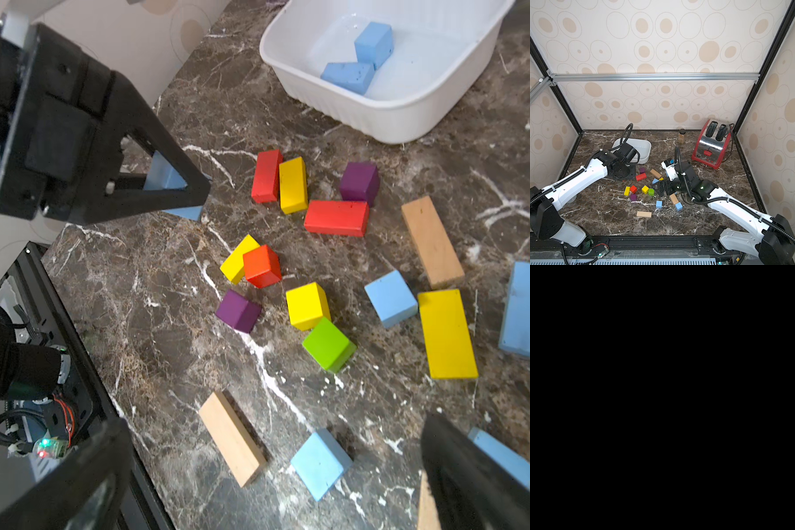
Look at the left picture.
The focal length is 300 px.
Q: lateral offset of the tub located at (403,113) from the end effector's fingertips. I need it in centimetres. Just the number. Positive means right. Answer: 11
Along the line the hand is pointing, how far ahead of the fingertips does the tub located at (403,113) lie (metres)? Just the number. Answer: 0.23
